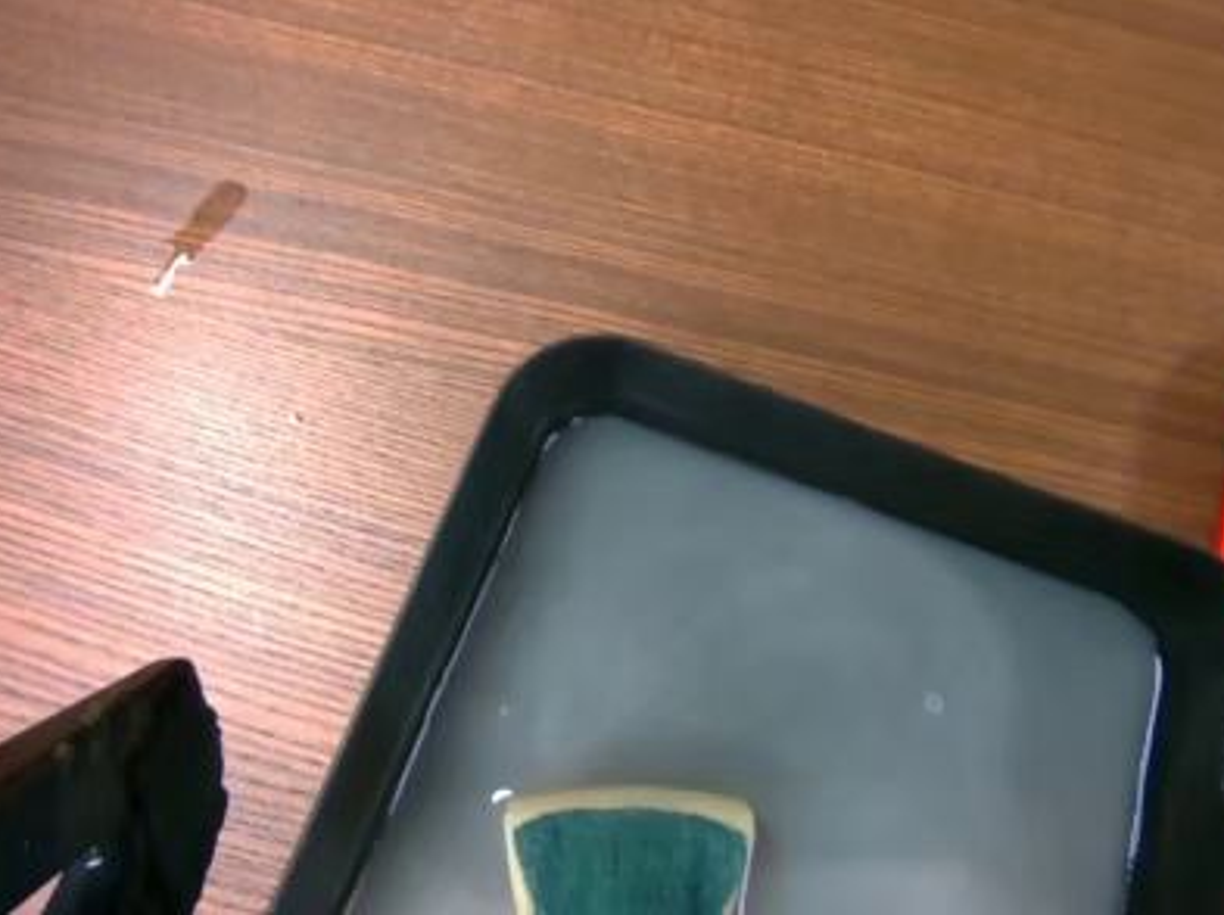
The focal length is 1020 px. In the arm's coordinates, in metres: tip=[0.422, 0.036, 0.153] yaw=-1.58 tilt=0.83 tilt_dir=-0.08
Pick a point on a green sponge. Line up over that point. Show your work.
Green sponge: pixel (621, 851)
Going straight down, the gripper lands at: (665, 736)
Error right in the picture: about -0.010 m
Error up in the picture: about -0.023 m
Picture right, in the arm's axes = (cos(yaw), sin(yaw)) = (cos(-1.58), sin(-1.58)) = (-0.009, -1.000)
Picture up, in the arm's axes = (-sin(yaw), cos(yaw)) = (1.000, -0.009)
Move = error right * picture right + error up * picture up = -0.010 * (-0.009, -1.000) + (-0.023) * (1.000, -0.009) = (-0.023, 0.010) m
New position = tip + move = (0.422, 0.036) + (-0.023, 0.010) = (0.399, 0.046) m
Length of the move = sqrt((-0.023)^2 + 0.010^2) = 0.025 m
Lined up already (within 0.02 m)? 0.025 >= 0.02, so no
